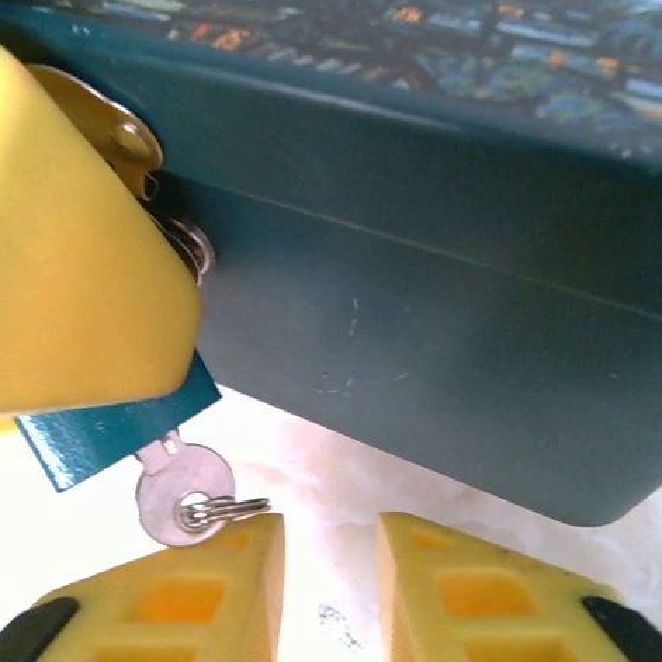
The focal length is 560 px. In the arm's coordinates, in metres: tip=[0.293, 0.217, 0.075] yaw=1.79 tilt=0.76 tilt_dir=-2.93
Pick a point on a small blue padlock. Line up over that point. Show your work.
Small blue padlock: pixel (111, 435)
Where the gripper would land: (330, 527)
Gap right in the picture ≈ -0.028 m
Gap up in the picture ≈ 0.014 m
Picture right, in the arm's axes = (cos(yaw), sin(yaw)) = (cos(1.79), sin(1.79)) = (-0.217, 0.976)
Picture up, in the arm's axes = (-sin(yaw), cos(yaw)) = (-0.976, -0.217)
Move = gap right × picture right + gap up × picture up = -0.028 × (-0.217, 0.976) + 0.014 × (-0.976, -0.217) = (-0.008, -0.030) m
New position = tip + move = (0.293, 0.217) + (-0.008, -0.030) = (0.285, 0.187) m
Length of the move = √((-0.008)² + (-0.030)²) = 0.031 m
Lined up before moving (within 0.02 m)? 0.031 ≥ 0.02, so no
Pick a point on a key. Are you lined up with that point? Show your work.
Key: pixel (179, 494)
Where the gripper would land: (330, 527)
Gap right in the picture ≈ -0.021 m
Gap up in the picture ≈ 0.007 m
Picture right, in the arm's axes = (cos(yaw), sin(yaw)) = (cos(1.79), sin(1.79)) = (-0.217, 0.976)
Picture up, in the arm's axes = (-sin(yaw), cos(yaw)) = (-0.976, -0.217)
Move = gap right × picture right + gap up × picture up = -0.021 × (-0.217, 0.976) + 0.007 × (-0.976, -0.217) = (-0.002, -0.022) m
New position = tip + move = (0.293, 0.217) + (-0.002, -0.022) = (0.291, 0.195) m
Length of the move = √((-0.002)² + (-0.022)²) = 0.022 m
Lined up (within 0.02 m)? 0.022 ≥ 0.02, so no
